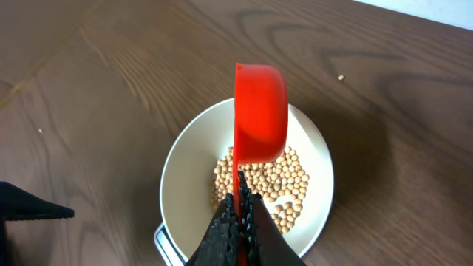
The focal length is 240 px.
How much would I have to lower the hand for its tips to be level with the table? 21.0 centimeters
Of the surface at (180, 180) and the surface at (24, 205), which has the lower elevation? the surface at (180, 180)
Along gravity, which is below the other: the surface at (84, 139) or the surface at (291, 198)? the surface at (84, 139)
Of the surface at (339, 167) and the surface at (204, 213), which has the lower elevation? the surface at (339, 167)
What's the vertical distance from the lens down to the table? 30.3 centimeters
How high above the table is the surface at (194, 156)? 7.7 centimeters
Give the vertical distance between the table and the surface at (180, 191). 8.3 centimeters
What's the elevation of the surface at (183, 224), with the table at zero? 8.4 centimeters
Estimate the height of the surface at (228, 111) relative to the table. 9.2 centimeters
